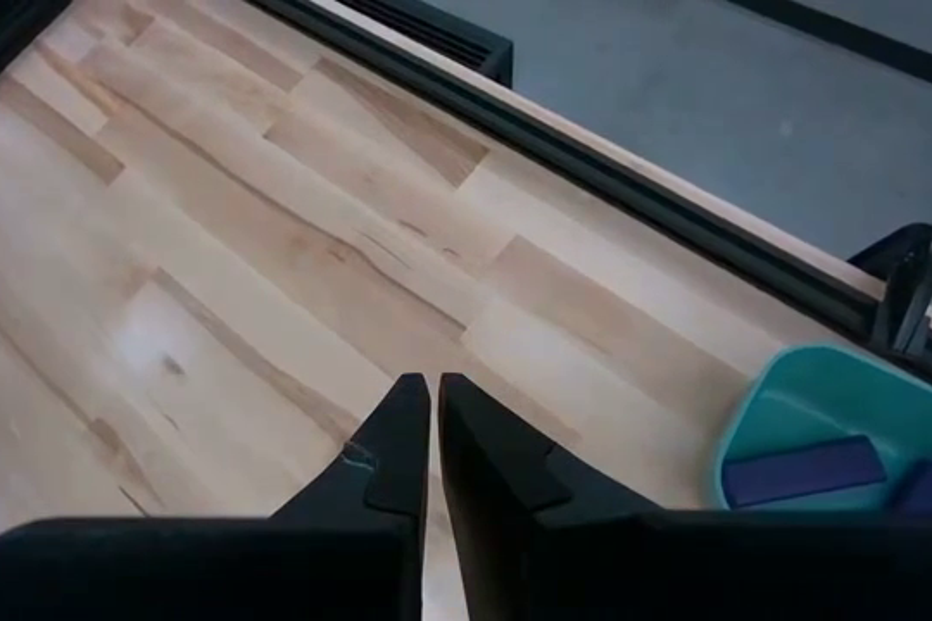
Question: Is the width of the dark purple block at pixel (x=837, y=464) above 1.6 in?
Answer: No

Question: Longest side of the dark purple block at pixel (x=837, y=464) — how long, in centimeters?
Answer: Approximately 7.8 cm

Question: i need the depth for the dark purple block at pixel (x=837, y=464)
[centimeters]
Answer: Approximately 29.5 cm

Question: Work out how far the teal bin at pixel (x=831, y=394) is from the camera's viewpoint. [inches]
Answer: Approximately 11.8 in

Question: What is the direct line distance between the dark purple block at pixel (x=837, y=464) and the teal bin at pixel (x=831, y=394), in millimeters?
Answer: Approximately 37 mm

